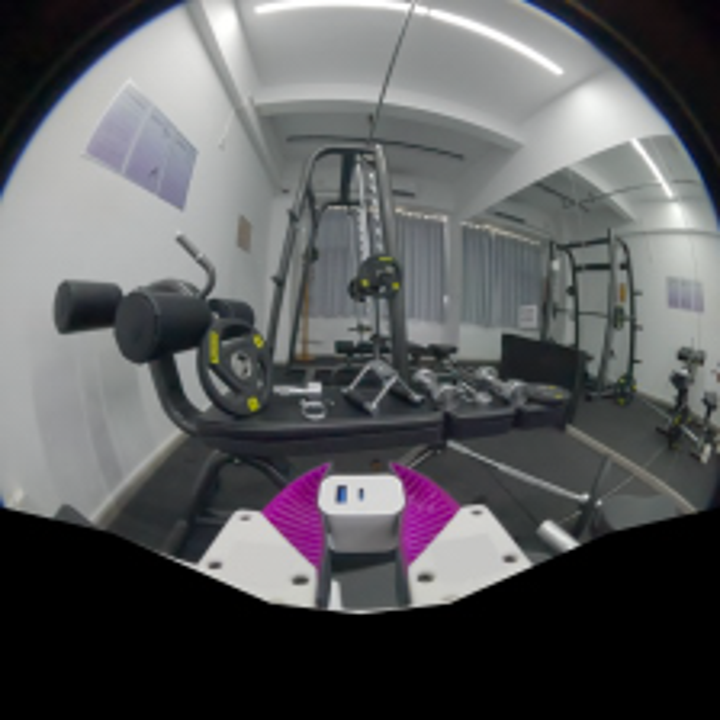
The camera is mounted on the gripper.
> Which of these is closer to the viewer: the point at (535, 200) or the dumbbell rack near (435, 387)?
dumbbell rack near (435, 387)
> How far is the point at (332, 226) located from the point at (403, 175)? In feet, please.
4.7
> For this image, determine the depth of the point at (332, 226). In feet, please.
13.5
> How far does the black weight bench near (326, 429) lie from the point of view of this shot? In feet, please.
2.1
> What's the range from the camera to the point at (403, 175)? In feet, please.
12.2
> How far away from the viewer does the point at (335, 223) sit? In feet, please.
13.5
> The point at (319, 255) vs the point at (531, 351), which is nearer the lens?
point at (531, 351)
